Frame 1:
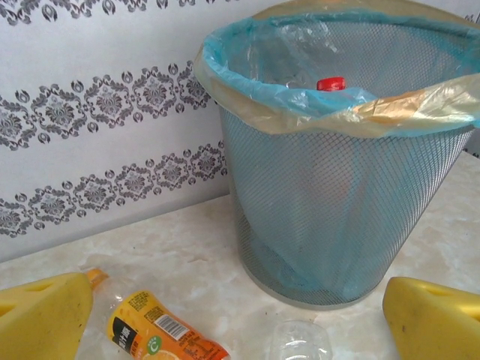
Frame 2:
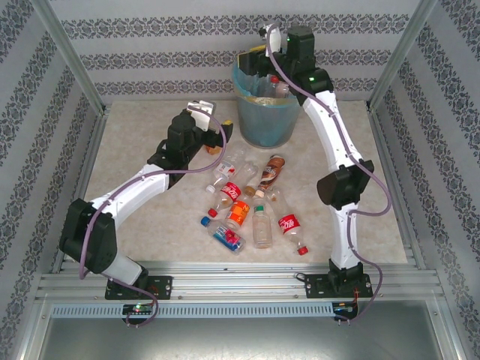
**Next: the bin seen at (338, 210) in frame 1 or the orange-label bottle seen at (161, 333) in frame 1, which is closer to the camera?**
Looks like the bin.

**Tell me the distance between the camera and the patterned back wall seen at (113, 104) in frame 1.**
Roughly 0.384 meters from the viewpoint.

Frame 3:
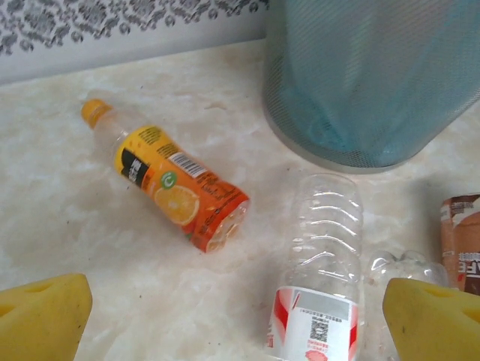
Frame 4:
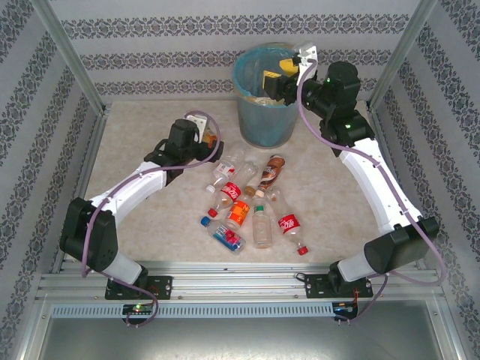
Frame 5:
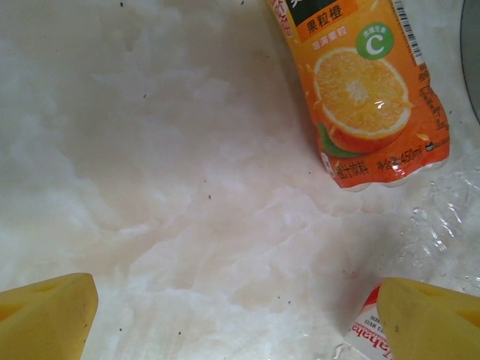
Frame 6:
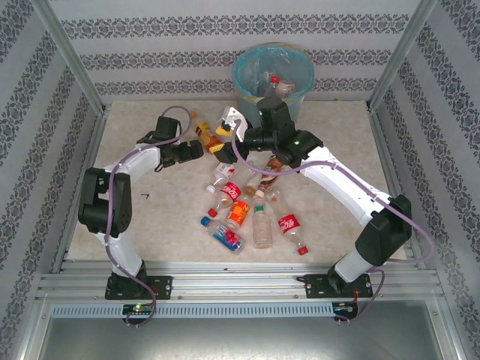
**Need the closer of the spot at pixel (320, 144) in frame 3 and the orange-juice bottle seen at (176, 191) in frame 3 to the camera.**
The orange-juice bottle seen at (176, 191) in frame 3 sits closer.

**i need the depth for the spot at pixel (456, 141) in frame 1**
Around 0.213 meters.

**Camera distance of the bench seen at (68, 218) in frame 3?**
Its depth is about 0.297 meters.

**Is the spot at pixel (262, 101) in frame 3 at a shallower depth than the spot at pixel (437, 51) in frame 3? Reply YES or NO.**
NO.

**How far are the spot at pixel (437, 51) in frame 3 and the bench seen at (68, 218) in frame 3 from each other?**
The distance is about 0.344 meters.

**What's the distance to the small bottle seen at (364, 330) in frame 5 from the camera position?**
Around 0.168 meters.

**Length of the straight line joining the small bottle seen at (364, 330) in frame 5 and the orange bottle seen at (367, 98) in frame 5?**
0.129 meters or so.

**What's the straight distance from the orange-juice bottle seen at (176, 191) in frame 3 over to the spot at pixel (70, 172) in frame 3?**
Around 0.150 meters.

